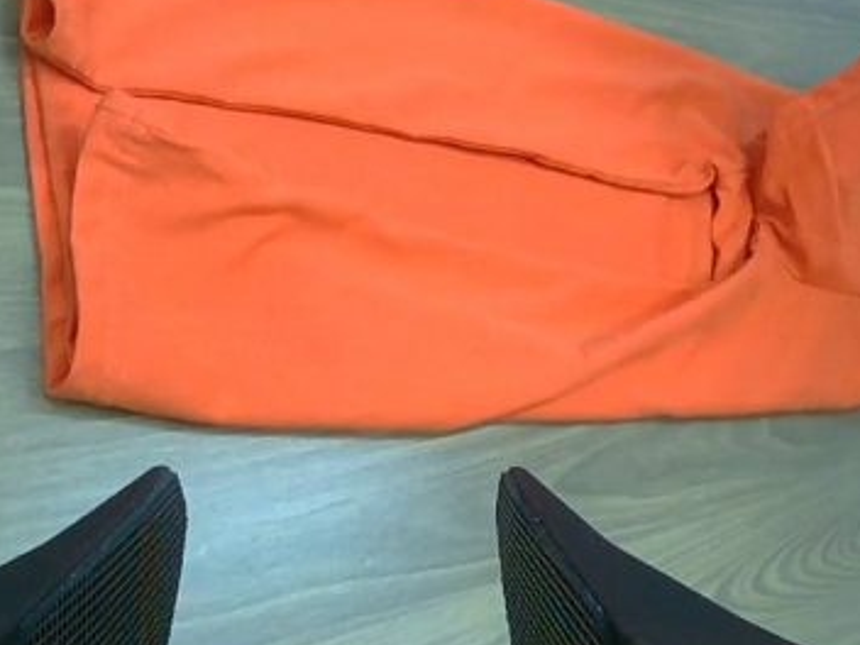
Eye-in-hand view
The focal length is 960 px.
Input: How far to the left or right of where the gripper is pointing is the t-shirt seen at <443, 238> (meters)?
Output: 0.035 to the right
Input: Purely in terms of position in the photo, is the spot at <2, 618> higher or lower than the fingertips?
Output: lower
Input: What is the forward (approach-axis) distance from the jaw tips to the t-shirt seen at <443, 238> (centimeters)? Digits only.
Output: 21.3
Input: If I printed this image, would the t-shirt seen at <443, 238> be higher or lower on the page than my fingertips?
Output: higher
